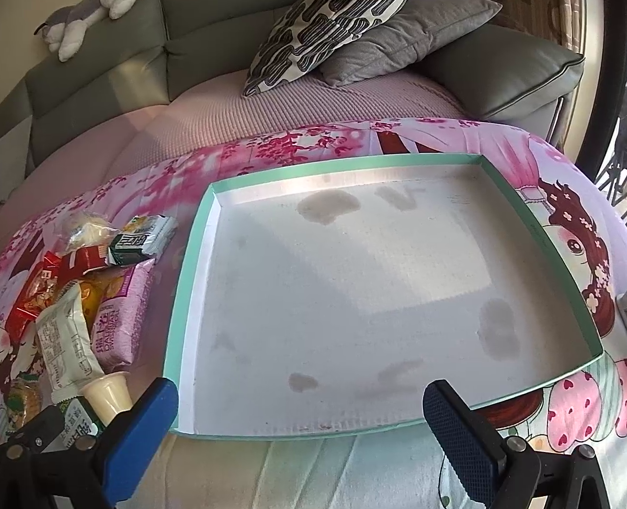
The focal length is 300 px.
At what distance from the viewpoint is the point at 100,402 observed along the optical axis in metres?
0.146

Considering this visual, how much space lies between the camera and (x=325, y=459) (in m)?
0.136

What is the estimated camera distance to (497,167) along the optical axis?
29.8 cm

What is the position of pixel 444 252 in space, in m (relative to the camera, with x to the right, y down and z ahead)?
(0.106, -0.004, 0.223)

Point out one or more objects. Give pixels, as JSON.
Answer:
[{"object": "plush toy", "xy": [92, 9]}, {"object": "grey cushion", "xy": [408, 38]}, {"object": "patterned cushion", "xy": [331, 19]}]

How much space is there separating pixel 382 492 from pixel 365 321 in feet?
0.365

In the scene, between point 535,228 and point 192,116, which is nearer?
point 535,228

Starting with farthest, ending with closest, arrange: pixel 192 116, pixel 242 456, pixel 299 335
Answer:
pixel 192 116, pixel 299 335, pixel 242 456

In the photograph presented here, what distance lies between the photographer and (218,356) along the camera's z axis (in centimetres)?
18.7

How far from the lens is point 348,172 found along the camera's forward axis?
28.2cm

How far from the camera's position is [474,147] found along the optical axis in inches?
12.92

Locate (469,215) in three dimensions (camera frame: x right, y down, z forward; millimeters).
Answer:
(145, -40, 247)

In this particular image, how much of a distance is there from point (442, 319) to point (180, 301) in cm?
18.3

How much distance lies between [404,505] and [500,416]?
79 millimetres

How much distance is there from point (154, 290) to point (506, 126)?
21.29 inches

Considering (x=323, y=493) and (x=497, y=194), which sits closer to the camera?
(x=323, y=493)

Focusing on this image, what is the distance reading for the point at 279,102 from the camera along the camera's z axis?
47.1 cm

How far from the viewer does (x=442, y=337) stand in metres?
0.176
